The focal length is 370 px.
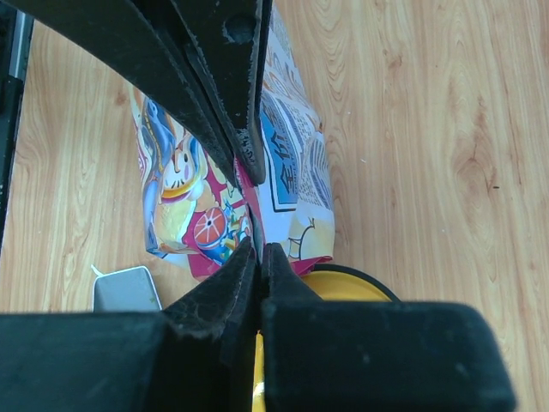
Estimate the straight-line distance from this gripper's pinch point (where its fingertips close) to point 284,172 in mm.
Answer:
64

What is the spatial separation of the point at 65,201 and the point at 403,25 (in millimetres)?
481

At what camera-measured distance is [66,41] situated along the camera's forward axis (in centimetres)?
45.7

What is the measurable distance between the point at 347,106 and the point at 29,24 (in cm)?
41.7

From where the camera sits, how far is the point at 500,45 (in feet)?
1.62

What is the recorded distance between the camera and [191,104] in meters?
0.10

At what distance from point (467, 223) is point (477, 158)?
0.09 m

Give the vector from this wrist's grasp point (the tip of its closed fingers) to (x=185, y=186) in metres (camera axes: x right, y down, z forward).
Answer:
(-0.044, -0.028, 0.052)

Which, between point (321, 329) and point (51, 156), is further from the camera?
point (51, 156)

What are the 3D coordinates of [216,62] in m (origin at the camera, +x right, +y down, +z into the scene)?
(-0.014, -0.035, 0.090)

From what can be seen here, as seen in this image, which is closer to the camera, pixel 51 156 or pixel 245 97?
pixel 245 97

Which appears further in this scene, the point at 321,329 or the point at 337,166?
the point at 337,166

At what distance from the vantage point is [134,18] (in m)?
0.07

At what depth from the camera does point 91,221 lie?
41.3cm

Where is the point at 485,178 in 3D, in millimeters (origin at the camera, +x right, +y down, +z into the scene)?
(262, -34, 452)

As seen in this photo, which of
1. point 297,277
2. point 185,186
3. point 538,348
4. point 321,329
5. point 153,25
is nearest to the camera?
point 321,329

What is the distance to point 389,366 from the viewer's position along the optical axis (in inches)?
1.20

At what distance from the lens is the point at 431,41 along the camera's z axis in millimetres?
489

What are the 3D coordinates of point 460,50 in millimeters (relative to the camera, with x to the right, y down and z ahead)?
(250, -210, 489)

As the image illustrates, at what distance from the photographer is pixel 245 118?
11.4cm

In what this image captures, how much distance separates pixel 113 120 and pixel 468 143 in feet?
1.44

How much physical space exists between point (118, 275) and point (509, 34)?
587 mm

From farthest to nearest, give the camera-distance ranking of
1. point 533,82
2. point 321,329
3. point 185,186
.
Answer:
point 533,82
point 185,186
point 321,329

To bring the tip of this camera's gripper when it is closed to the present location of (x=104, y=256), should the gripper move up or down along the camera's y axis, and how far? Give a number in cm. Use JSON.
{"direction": "down", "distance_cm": 3.8}

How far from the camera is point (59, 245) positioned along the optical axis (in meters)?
0.41

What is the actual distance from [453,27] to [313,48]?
19.9 centimetres

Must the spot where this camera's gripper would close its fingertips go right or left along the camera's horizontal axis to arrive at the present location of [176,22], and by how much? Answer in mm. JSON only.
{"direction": "left", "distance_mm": 17}
